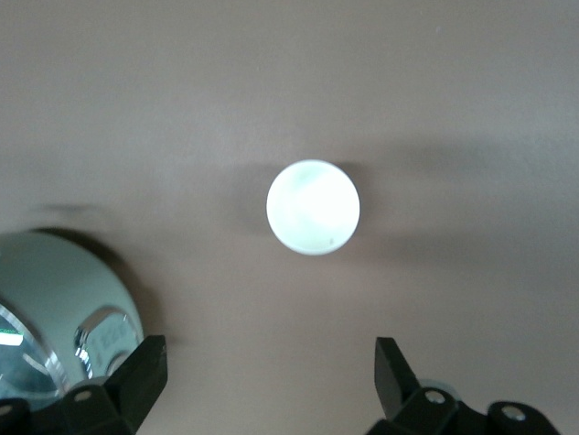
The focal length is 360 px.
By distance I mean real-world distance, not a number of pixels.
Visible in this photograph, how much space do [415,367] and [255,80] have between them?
0.357 meters

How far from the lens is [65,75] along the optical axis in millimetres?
379

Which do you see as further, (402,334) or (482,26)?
(402,334)

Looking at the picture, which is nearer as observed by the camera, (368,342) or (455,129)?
(455,129)

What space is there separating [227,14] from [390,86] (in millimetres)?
176

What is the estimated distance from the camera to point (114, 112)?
1.249 ft

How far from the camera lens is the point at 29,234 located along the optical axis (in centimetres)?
37.5

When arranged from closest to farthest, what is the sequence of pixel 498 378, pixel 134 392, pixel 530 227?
pixel 134 392 < pixel 530 227 < pixel 498 378

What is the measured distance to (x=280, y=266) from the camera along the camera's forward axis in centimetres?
39.2

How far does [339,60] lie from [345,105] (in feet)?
0.141

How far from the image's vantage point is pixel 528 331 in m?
0.374

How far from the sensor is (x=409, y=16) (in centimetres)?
33.5

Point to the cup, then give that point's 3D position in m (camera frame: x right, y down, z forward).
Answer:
[313,205], at (0.023, -0.011, 0.342)

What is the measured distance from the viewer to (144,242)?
40.3cm

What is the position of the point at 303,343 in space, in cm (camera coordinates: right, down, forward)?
(1.6, 14.5, 40.4)

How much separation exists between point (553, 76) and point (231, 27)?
312mm

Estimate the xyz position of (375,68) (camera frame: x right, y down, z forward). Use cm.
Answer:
(8.4, -14.6, 34.6)

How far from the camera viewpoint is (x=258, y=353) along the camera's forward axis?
0.412 metres
